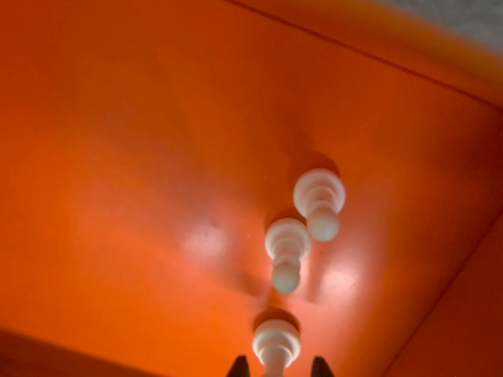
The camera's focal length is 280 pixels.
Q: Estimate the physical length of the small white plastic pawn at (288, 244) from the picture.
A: Approx. 2.2 cm.
